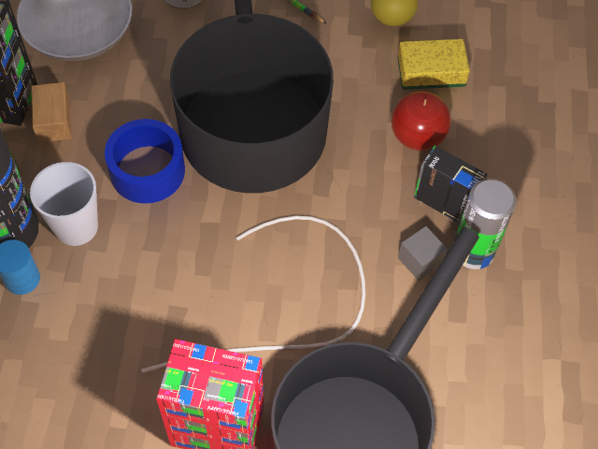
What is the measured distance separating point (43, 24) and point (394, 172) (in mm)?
532

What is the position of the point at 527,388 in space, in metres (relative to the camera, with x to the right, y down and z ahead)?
(0.264, 0.190, 1.173)

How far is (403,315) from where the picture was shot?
1215 mm

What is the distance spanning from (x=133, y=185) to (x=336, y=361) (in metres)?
0.338

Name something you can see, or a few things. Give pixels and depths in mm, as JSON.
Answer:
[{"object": "cube", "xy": [421, 253], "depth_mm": 1212}]

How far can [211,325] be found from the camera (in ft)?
3.950

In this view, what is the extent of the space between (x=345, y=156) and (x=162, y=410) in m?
0.454

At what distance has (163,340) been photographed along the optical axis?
3.914 ft

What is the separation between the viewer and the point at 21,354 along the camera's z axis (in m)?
1.181

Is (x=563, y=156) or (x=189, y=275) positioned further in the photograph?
(x=563, y=156)

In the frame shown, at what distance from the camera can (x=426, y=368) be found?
118.3cm

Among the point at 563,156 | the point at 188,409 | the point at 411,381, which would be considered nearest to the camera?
the point at 188,409

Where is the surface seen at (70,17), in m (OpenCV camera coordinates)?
(-0.320, -0.290, 1.421)

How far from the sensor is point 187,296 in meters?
1.221

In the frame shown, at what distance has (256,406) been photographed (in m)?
1.063

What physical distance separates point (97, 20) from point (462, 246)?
0.632m

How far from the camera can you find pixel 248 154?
47.64 inches

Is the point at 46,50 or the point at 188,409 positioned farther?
the point at 46,50
